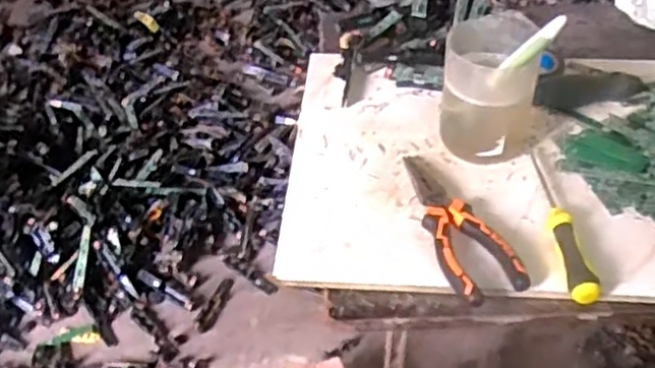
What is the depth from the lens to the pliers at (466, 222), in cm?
54.2
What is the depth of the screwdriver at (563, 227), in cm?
54.2
